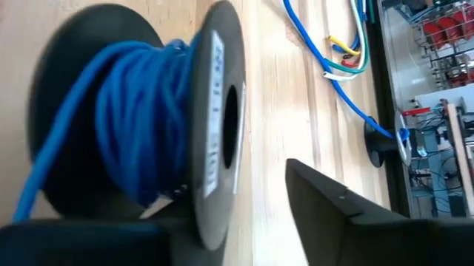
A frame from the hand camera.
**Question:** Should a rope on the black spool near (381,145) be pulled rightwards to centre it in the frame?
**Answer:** no

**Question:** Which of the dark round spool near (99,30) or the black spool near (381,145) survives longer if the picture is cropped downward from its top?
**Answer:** the black spool

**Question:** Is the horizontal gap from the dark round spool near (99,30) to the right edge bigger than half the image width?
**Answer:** yes

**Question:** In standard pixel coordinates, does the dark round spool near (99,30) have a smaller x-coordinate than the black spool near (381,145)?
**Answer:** yes

